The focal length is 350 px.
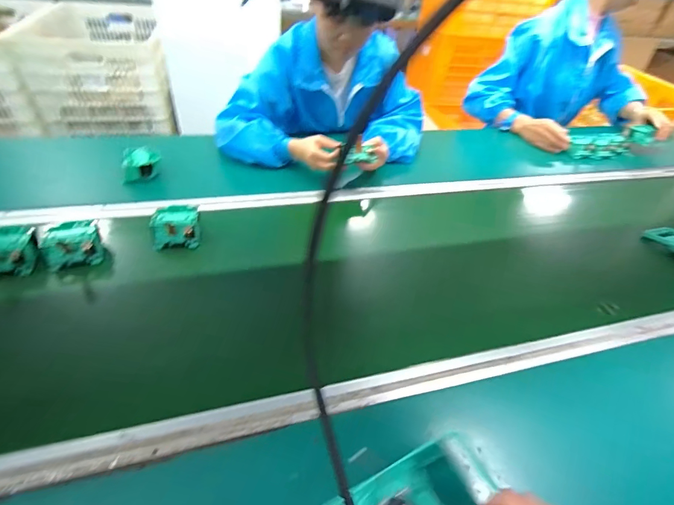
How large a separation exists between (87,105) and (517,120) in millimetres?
1590

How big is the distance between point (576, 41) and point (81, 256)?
1441mm

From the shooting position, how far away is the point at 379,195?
815 millimetres

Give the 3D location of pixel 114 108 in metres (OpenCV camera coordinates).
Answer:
(-0.956, -0.620, 1.489)

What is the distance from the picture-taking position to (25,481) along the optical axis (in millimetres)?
356

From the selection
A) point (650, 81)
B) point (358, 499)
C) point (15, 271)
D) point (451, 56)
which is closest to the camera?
point (358, 499)

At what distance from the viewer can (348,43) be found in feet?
2.59

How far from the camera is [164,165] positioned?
786 mm

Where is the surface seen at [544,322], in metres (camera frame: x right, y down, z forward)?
(0.381, 0.128, 0.638)

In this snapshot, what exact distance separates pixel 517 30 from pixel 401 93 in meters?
0.52

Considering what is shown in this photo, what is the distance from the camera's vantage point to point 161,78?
1.41m

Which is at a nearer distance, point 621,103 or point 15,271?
point 15,271

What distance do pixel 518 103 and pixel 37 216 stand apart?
1373mm

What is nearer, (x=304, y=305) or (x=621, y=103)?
(x=304, y=305)

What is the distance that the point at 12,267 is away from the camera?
0.56 metres

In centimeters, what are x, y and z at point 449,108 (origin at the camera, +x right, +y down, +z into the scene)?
(70.8, -90.9, 218.3)

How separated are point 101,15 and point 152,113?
0.71 meters

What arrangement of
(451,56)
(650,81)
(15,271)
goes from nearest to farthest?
(15,271)
(650,81)
(451,56)

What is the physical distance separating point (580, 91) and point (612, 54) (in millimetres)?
144

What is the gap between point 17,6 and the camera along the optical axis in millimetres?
1678

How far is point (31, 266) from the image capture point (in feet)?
1.90

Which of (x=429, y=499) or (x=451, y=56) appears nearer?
(x=429, y=499)

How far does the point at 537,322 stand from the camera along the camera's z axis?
0.64 meters
